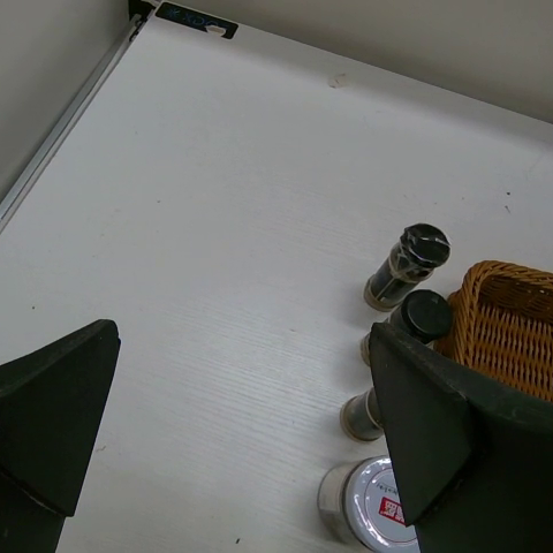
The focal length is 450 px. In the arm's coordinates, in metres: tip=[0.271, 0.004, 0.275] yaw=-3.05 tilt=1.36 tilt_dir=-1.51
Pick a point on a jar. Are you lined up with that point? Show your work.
Jar: at (360, 506)
Where the gripper would land, going straight down: (206, 442)
Gap right in the picture: about 0.096 m
Gap up in the picture: about -0.049 m
Picture right, in the arm's axes = (cos(yaw), sin(yaw)) = (cos(-3.05), sin(-3.05)) = (-0.996, -0.091)
Picture up, in the arm's axes = (-sin(yaw), cos(yaw)) = (0.091, -0.996)
Move = gap right * picture right + gap up * picture up = 0.096 * (-0.996, -0.091) + (-0.049) * (0.091, -0.996) = (-0.100, 0.040) m
New position = tip + move = (0.271, 0.004) + (-0.100, 0.040) = (0.171, 0.044) m
Length of the move = sqrt((-0.100)^2 + 0.040^2) = 0.108 m
Lined up (within 0.02 m)? 0.108 >= 0.02, so no
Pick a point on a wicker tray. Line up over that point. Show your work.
Wicker tray: at (548, 334)
Where the gripper would land, going straight down: (206, 442)
Gap right in the picture: about 0.338 m
Gap up in the picture: about 0.107 m
Picture right, in the arm's axes = (cos(yaw), sin(yaw)) = (cos(-3.05), sin(-3.05)) = (-0.996, -0.091)
Picture up, in the arm's axes = (-sin(yaw), cos(yaw)) = (0.091, -0.996)
Move = gap right * picture right + gap up * picture up = 0.338 * (-0.996, -0.091) + 0.107 * (0.091, -0.996) = (-0.327, -0.137) m
New position = tip + move = (0.271, 0.004) + (-0.327, -0.137) = (-0.056, -0.133) m
Length of the move = sqrt((-0.327)^2 + (-0.137)^2) = 0.355 m
Lined up before moving (within 0.02 m)? 0.355 >= 0.02, so no
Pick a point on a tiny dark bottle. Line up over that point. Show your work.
Tiny dark bottle: at (421, 250)
Where the gripper would land, going straight down: (206, 442)
Gap right in the picture: about 0.160 m
Gap up in the picture: about 0.136 m
Picture right, in the arm's axes = (cos(yaw), sin(yaw)) = (cos(-3.05), sin(-3.05)) = (-0.996, -0.091)
Picture up, in the arm's axes = (-sin(yaw), cos(yaw)) = (0.091, -0.996)
Move = gap right * picture right + gap up * picture up = 0.160 * (-0.996, -0.091) + 0.136 * (0.091, -0.996) = (-0.147, -0.150) m
New position = tip + move = (0.271, 0.004) + (-0.147, -0.150) = (0.124, -0.146) m
Length of the move = sqrt((-0.147)^2 + (-0.150)^2) = 0.210 m
Lined up before moving (within 0.02 m)? 0.210 >= 0.02, so no
